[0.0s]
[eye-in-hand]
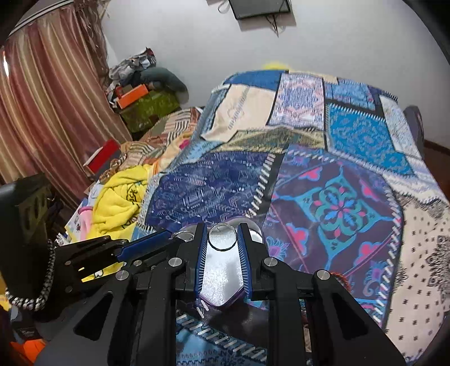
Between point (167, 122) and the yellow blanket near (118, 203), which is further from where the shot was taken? point (167, 122)
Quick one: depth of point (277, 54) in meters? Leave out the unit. 0.95
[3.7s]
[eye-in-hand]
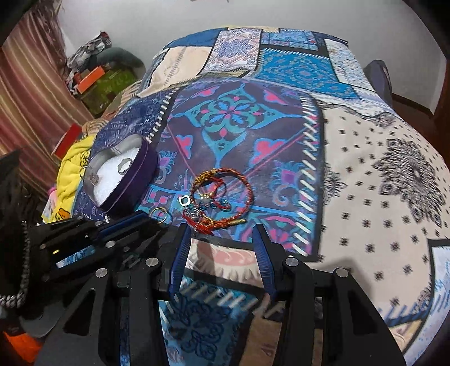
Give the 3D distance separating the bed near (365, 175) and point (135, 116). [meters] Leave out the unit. 0.33
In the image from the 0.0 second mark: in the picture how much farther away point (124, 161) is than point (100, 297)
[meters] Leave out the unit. 0.77
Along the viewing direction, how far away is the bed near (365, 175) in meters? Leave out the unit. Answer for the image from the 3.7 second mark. 0.12
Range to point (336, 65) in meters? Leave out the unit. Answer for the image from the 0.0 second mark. 0.79
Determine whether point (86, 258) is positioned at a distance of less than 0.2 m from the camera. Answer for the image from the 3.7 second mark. yep
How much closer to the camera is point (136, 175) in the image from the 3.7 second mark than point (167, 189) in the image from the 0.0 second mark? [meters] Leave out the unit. 0.13
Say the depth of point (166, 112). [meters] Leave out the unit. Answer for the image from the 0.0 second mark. 1.50
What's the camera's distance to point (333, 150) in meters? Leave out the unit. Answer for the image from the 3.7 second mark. 0.14
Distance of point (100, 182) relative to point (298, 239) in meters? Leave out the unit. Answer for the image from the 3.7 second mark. 0.22
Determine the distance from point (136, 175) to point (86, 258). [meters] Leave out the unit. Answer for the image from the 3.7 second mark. 0.10
